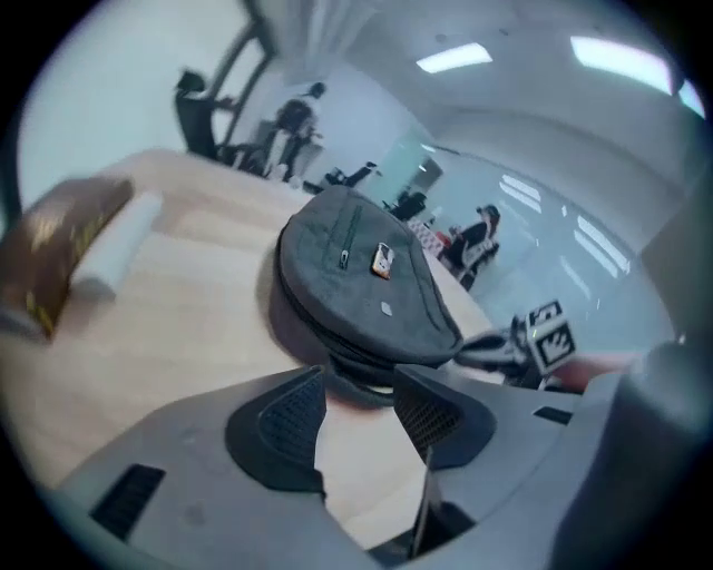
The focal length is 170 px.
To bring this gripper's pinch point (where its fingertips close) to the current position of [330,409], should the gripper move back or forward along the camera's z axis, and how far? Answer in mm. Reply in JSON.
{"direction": "forward", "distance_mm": 32}

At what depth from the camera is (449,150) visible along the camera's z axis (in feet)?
8.389

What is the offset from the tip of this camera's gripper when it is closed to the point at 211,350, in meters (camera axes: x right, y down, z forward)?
(-0.145, 0.008, 0.009)

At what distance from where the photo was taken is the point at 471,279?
193.9 cm

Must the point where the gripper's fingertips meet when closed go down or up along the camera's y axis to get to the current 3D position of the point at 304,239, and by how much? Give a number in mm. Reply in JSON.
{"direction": "up", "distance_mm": 116}

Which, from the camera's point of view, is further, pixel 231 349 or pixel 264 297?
pixel 264 297

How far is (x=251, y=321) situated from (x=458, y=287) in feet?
2.842

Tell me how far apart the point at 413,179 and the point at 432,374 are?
4.130 m

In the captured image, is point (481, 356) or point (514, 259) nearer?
point (481, 356)

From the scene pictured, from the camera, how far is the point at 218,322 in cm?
14.0

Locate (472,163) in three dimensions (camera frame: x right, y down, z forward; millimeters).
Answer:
(1913, -2059, 2155)

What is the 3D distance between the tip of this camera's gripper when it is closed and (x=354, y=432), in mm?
98

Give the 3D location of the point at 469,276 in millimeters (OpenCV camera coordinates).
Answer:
(1382, -96, 1899)

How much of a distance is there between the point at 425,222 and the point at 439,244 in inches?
25.78

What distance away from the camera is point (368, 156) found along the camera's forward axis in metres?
2.877

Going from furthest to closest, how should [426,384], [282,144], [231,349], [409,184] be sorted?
[409,184] → [282,144] → [231,349] → [426,384]

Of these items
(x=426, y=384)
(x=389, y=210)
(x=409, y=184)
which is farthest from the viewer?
(x=409, y=184)

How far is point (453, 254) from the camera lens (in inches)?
71.58

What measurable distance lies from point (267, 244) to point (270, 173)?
133.8cm

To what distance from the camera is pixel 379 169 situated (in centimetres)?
313.5

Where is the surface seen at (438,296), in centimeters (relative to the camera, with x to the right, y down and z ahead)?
(17.4, 2.8, 35.1)

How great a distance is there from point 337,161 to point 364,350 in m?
3.638

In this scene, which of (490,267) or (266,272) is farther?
(490,267)

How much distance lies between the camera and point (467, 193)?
7.291 ft

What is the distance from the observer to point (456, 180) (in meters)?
2.409

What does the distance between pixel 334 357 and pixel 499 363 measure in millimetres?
237

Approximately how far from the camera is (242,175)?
37.9 centimetres
